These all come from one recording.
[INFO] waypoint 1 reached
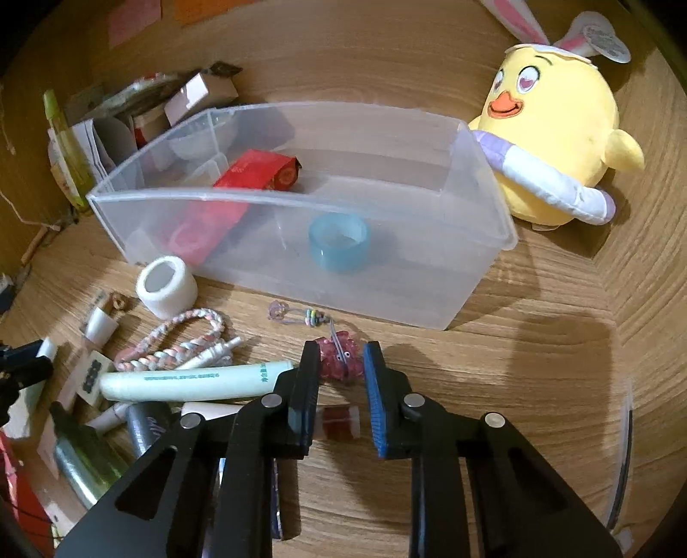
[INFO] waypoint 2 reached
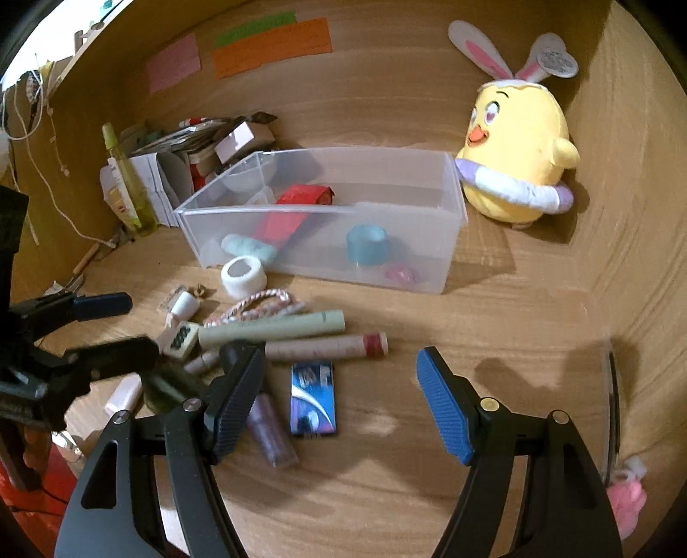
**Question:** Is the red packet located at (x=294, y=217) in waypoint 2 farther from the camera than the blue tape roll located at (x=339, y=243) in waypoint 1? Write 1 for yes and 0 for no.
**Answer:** 1

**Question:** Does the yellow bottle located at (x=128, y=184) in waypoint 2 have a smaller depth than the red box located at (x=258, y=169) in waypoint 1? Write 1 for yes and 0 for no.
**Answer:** 0

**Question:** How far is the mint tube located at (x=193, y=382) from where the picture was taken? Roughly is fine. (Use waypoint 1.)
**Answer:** 10 cm.

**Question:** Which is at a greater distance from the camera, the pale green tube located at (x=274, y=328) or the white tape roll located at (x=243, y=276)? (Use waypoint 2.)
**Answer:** The white tape roll.

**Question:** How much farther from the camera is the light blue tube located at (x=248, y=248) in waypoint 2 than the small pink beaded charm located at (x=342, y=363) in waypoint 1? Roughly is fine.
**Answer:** 11 cm.

